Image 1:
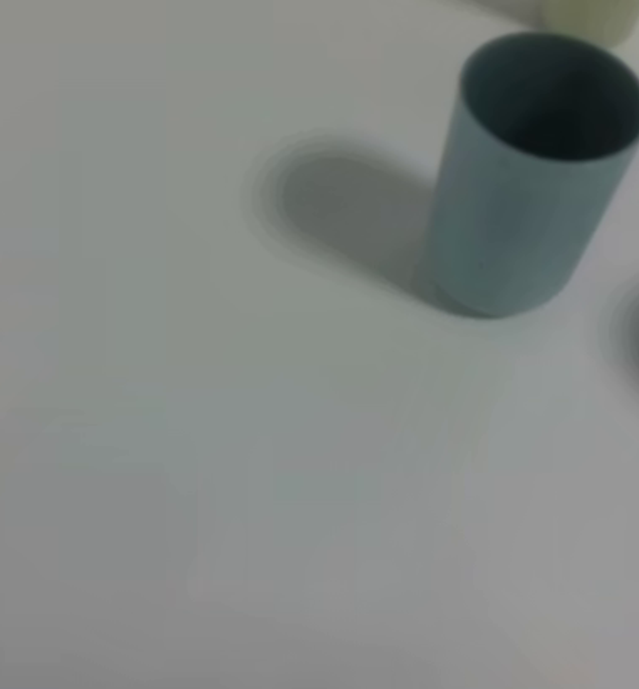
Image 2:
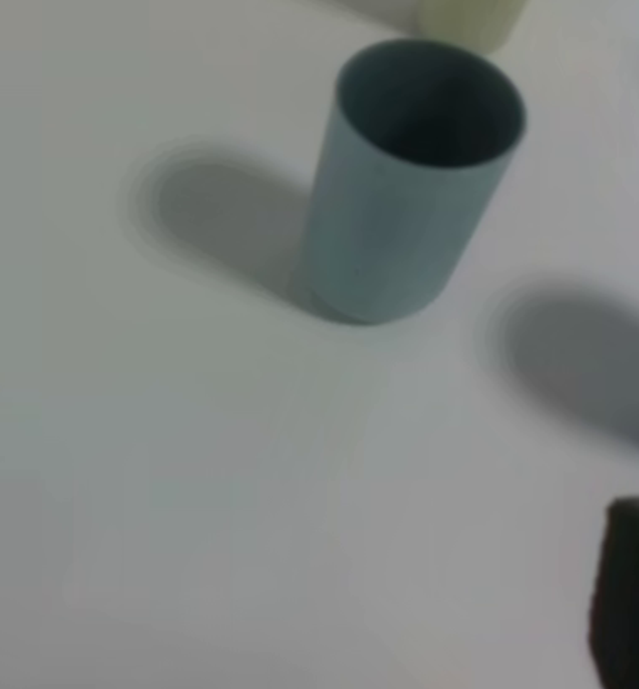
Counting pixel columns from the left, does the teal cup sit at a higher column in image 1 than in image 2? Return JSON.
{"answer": "yes"}
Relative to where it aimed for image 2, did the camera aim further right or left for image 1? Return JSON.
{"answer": "left"}
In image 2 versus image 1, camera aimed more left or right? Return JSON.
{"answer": "right"}
